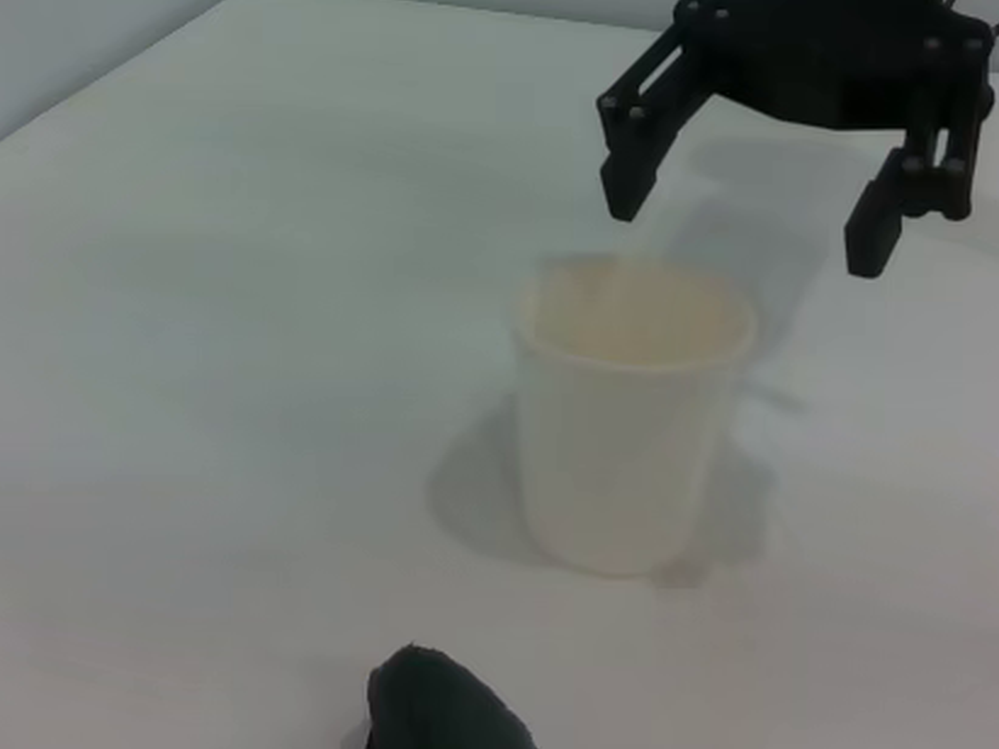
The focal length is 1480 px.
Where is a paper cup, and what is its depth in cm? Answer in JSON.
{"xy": [625, 412], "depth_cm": 42.4}
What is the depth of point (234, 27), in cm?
92.3
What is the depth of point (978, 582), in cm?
46.2
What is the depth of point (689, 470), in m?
0.448
